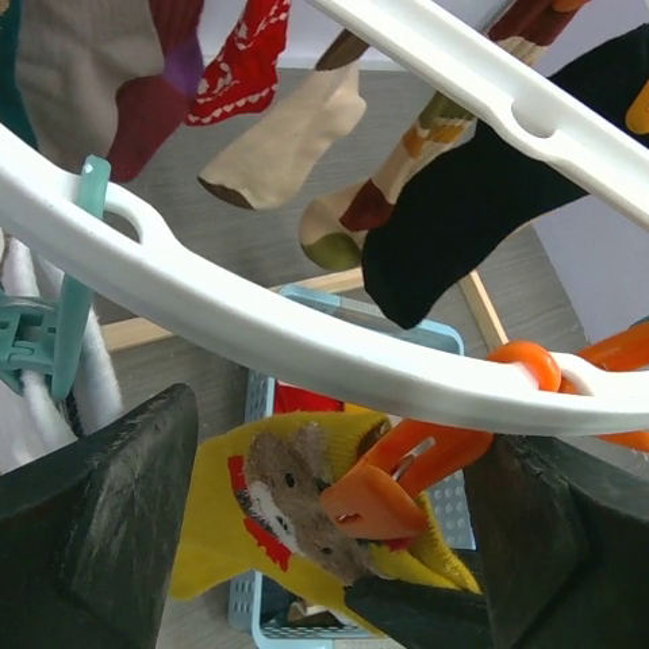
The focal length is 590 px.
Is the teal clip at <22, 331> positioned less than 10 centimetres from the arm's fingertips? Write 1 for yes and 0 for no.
1
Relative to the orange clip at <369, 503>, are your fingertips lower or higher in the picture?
higher
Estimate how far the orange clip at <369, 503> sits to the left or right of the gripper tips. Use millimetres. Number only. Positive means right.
10
